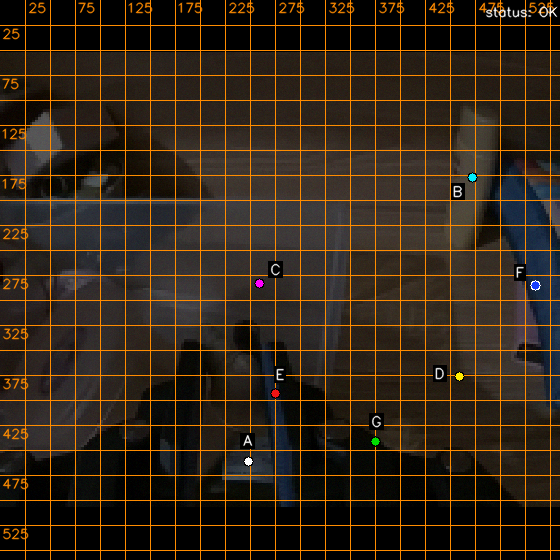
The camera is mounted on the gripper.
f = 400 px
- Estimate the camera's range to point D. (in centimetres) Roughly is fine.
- 20 centimetres.
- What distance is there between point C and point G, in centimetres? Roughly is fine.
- 17 centimetres or so.
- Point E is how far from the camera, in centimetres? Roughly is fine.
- Somewhere near 10 centimetres.
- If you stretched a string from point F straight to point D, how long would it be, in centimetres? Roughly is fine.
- It comes to 6 centimetres.
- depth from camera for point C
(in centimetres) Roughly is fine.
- Roughly 24 centimetres.
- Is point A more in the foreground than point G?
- No
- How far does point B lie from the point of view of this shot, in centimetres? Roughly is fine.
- Somewhere near 23 centimetres.
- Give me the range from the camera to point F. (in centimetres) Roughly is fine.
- Close to 18 centimetres.
